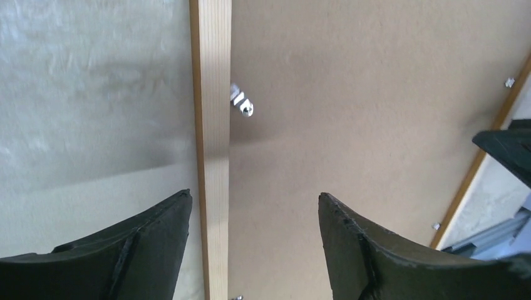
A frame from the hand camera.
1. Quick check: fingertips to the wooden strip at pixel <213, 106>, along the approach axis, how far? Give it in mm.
39mm
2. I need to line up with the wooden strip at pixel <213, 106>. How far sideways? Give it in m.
left by 0.024m
